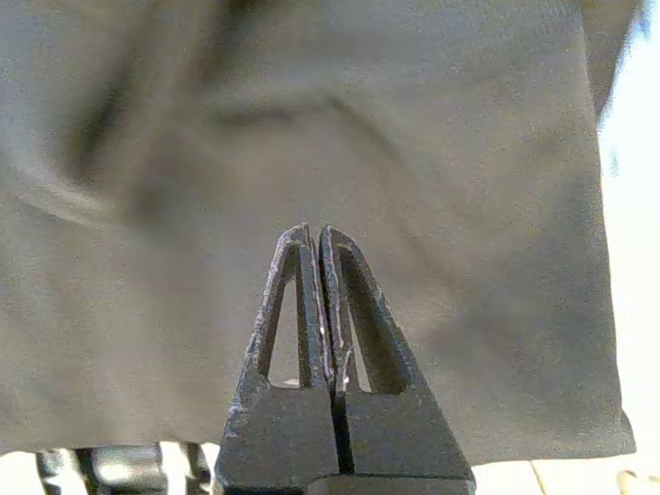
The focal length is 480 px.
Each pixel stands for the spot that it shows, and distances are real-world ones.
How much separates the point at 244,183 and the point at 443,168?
0.104 m

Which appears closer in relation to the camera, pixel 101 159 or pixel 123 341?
pixel 101 159

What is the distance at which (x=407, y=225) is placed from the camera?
0.259 metres

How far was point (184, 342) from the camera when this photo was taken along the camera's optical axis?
0.306 m

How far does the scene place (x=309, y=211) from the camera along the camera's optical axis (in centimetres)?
26.9

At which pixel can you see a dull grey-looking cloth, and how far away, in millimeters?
[167, 211], 270 millimeters

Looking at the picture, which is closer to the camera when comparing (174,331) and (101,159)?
(101,159)

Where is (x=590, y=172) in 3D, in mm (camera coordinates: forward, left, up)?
(259, -130, 38)

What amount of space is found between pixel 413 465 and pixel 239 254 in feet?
0.693

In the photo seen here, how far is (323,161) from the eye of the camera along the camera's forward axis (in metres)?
0.258

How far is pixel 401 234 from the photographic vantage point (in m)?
0.260

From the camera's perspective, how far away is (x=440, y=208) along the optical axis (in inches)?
10.06

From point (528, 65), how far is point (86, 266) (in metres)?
0.274

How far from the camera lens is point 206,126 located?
24.2 cm

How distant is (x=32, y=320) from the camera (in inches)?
11.84

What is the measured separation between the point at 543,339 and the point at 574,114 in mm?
117

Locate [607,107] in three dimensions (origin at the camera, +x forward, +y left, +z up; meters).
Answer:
(0.270, -0.144, 0.073)
